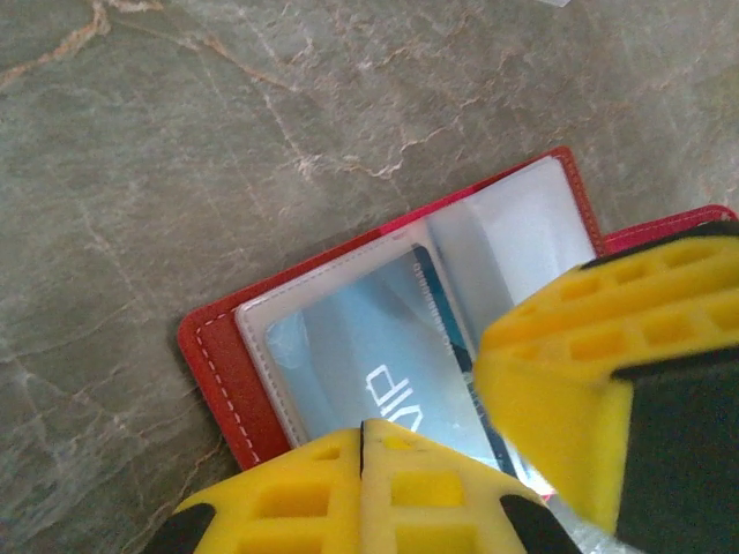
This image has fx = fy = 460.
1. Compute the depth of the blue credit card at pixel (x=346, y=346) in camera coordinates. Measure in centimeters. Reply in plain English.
Relative to the camera, the blue credit card at pixel (x=346, y=346) sits at a depth of 10.8 centimeters.
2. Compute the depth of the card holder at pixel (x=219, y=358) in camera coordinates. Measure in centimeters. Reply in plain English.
Relative to the camera, the card holder at pixel (x=219, y=358) sits at a depth of 9.5 centimeters.
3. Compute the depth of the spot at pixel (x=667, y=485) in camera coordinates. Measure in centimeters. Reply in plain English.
Relative to the camera, the spot at pixel (x=667, y=485) sits at a depth of 7.8 centimeters.
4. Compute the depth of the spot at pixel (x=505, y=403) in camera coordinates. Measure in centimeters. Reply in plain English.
Relative to the camera, the spot at pixel (x=505, y=403) sits at a depth of 10.2 centimeters.
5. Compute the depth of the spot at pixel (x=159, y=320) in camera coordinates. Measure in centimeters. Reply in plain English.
Relative to the camera, the spot at pixel (x=159, y=320) sits at a depth of 9.2 centimeters.
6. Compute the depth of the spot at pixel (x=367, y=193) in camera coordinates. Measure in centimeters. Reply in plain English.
Relative to the camera, the spot at pixel (x=367, y=193) sits at a depth of 12.6 centimeters.
